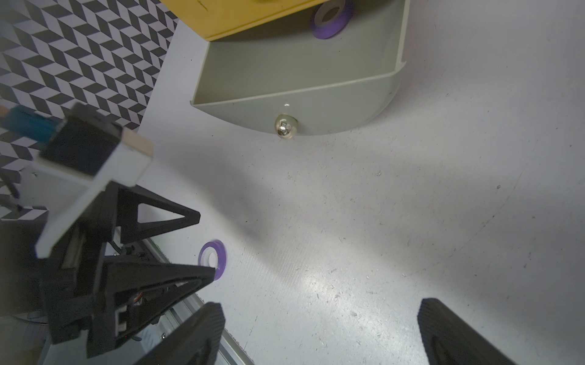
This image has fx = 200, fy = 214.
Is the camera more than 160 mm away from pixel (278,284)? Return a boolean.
true

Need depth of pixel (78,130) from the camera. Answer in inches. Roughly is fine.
approx. 5 in

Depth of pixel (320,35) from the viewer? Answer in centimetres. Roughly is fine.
approx. 24 cm

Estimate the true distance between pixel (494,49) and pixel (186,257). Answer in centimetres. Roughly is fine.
approx. 43 cm

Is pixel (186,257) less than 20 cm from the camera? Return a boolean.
false

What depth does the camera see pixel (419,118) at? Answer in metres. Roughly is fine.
approx. 0.19 m

